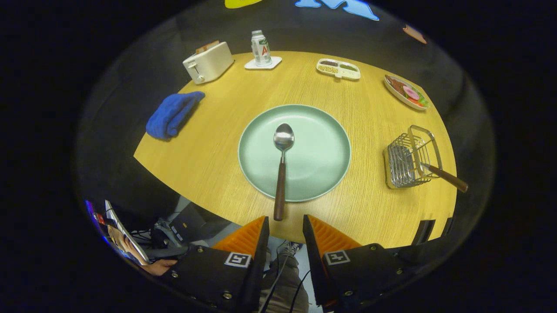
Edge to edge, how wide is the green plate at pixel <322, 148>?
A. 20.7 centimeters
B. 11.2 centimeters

A

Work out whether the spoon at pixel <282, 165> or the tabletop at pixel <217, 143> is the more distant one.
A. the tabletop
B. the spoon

A

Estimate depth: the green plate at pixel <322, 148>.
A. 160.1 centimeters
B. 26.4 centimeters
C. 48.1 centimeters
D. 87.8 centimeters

B

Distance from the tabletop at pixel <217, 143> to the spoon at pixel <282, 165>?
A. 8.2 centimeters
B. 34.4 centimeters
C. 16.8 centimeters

C

